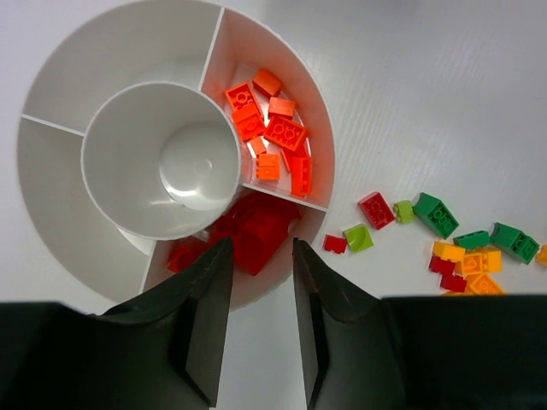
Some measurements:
> If you crop this photo from the bottom edge upward, is the green brick seen at (357, 235) the last of the two to be cut away, compared with the central cup?
Options: yes | no
no
> Looking through the camera, which side of the central cup does the green brick seen at (357, 235) sit on, left or right?
Options: left | right
right
> If something is placed just right of the green brick seen at (357, 235) in the picture, is it on the side of the green brick seen at (357, 235) that faces the central cup?
Options: yes | no
no
